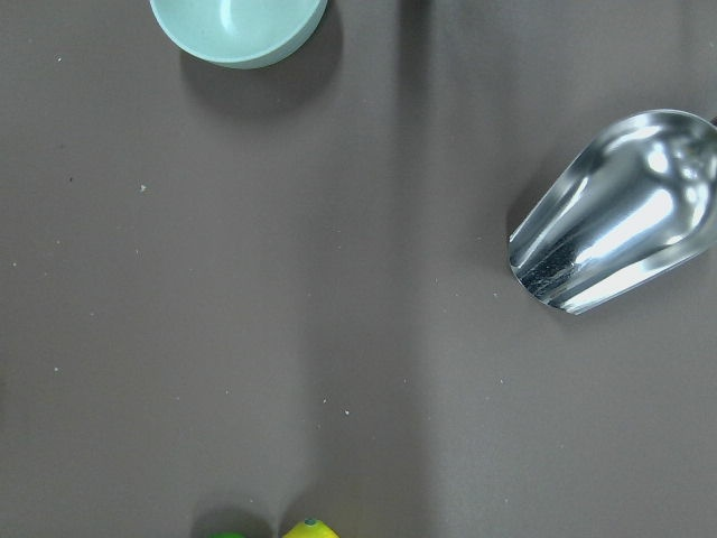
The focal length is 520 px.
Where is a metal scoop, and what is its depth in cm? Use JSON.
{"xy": [629, 213], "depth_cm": 34.0}
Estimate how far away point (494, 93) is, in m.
0.379
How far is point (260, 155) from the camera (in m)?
0.411
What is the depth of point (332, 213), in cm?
40.0
